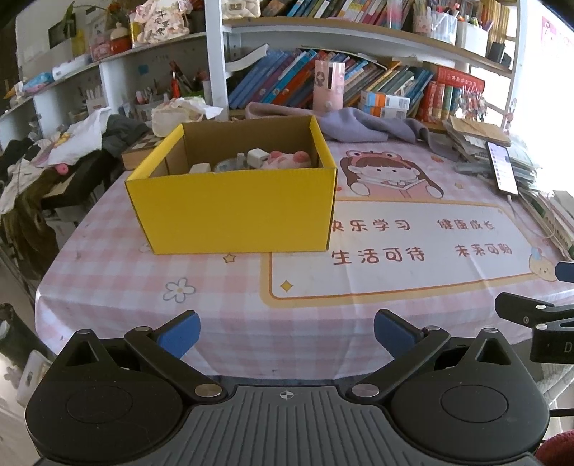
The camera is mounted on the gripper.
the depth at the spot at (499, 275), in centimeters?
Roughly 30.8 centimeters from the viewpoint.

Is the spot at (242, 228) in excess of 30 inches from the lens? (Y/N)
N

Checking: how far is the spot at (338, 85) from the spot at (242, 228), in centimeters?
54.5 centimeters or so.

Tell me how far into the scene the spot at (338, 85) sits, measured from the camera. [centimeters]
The spot at (338, 85) sits about 61.6 centimeters away.

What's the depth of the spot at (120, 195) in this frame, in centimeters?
45.9 centimeters or so.

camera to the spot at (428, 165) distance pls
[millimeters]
Depth: 564 millimeters.

